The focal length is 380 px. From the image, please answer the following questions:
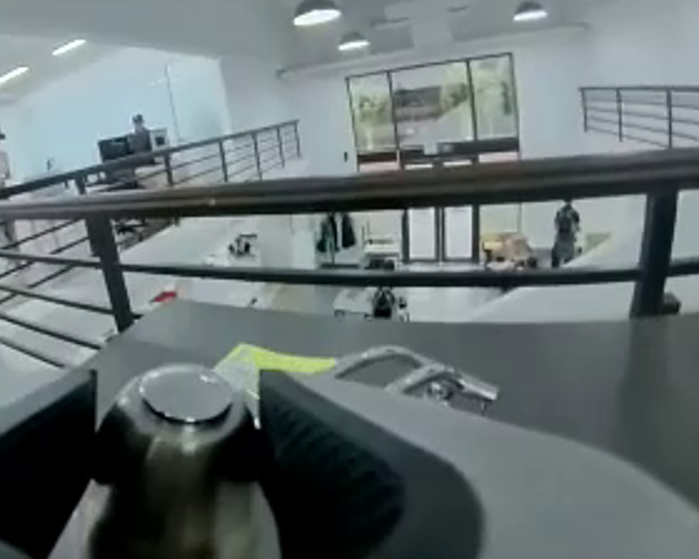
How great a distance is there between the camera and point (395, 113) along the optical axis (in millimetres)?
7646

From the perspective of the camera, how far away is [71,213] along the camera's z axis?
0.965 meters

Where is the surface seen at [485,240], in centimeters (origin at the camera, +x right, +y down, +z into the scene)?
(297.5, -75.2, 881.6)

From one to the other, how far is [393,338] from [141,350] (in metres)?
0.502

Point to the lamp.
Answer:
(171, 487)

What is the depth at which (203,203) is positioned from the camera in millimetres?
883

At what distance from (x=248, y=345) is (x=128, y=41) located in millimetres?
3447

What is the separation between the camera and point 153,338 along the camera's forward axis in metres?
0.751

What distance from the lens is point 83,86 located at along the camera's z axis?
4235 mm

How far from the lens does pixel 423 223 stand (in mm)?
8933

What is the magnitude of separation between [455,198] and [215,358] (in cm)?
56.3

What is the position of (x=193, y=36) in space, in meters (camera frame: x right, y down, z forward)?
(-1.648, -2.876, 3.590)

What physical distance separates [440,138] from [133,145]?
620.6 cm

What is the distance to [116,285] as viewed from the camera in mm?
1063

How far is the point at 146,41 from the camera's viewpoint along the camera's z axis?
111.52 inches
